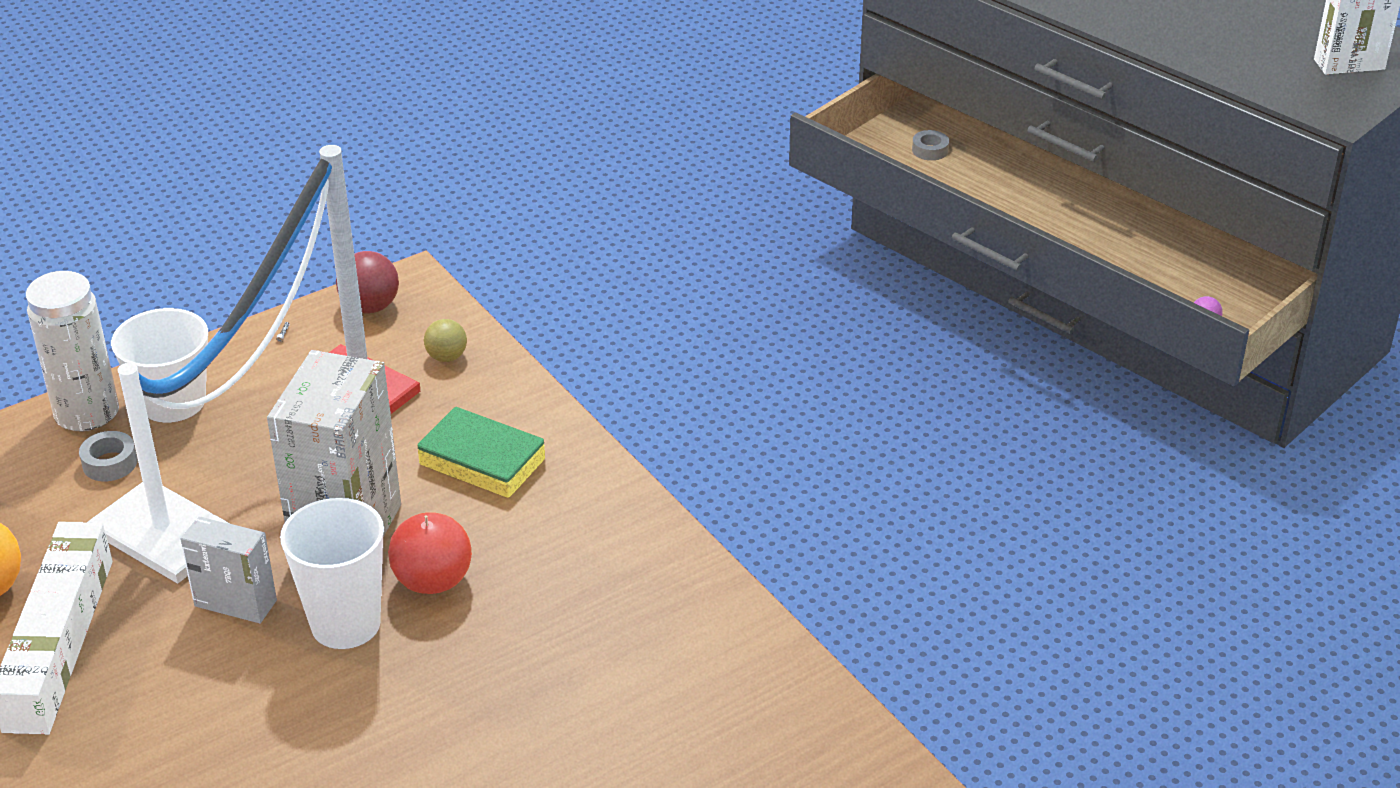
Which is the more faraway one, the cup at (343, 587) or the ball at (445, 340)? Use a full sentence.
From the camera's viewpoint, the farther of the cup at (343, 587) and the ball at (445, 340) is the ball.

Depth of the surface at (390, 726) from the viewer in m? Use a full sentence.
The photo places the surface at (390, 726) at a depth of 1.77 meters.

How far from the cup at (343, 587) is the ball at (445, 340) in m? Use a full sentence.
The segment joining the ball at (445, 340) and the cup at (343, 587) has a length of 0.40 meters.

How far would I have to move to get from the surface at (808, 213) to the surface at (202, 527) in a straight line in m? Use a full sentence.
Between the surface at (808, 213) and the surface at (202, 527), the distance is 1.82 meters.

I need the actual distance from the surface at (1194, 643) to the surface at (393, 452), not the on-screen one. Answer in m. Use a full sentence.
A straight line from the surface at (1194, 643) to the surface at (393, 452) would be 1.26 meters long.

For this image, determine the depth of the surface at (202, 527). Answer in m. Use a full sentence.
The surface at (202, 527) lies at roughly 1.84 meters from the camera.

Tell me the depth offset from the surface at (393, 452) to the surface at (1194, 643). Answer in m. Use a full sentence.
The depth of the surface at (1194, 643) exceeds that of the surface at (393, 452) by 0.82 meters.

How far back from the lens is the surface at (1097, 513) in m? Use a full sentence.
From where the picture was taken, the surface at (1097, 513) is about 2.95 meters away.

